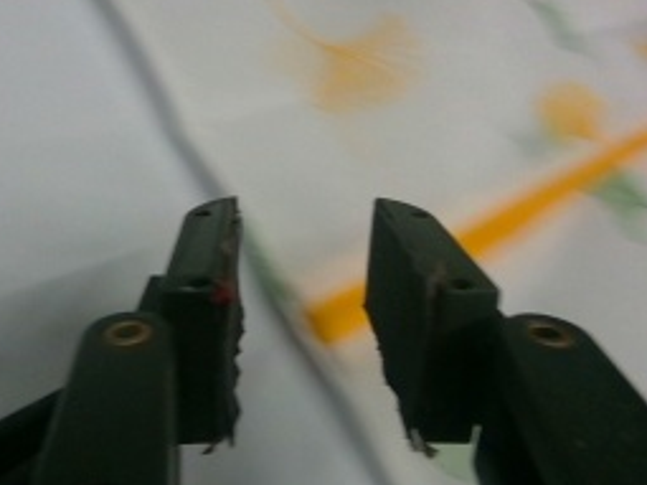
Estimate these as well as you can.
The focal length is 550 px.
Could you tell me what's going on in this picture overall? Two dark gripper jaws reach in from the bottom of the view, held apart over a pale surface. Behind them is a blurry white area with soft yellow-orange and green floral-looking patterns, and a bright orange bar runs diagonally from near the jaws toward the right edge. On the left the surface is plain and greyish white, separated from the patterned part by a darker diagonal line.
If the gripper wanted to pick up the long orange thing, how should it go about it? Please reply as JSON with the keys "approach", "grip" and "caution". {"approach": "turn the jaws so they close across its narrow width, then come down over it", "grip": "close gently on its two long sides", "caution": "the view is blurry, so first check that it is a separate object and not a printed stripe"}
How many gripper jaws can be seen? Two jaws.
Depth to the point at x=541, y=191, please. Measure in cm. Around 26.1 centimeters
